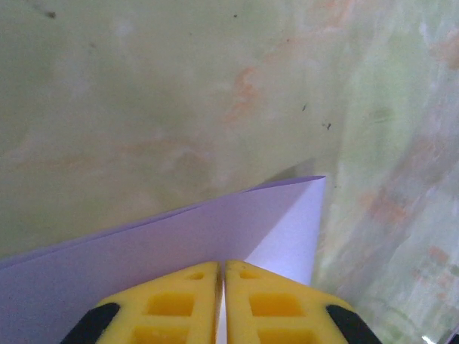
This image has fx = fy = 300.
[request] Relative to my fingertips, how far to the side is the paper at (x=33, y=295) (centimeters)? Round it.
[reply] left 4 cm
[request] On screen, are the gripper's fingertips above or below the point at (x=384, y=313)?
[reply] above
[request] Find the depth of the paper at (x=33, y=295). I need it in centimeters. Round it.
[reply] roughly 6 cm
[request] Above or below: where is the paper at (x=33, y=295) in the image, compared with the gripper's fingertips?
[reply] below
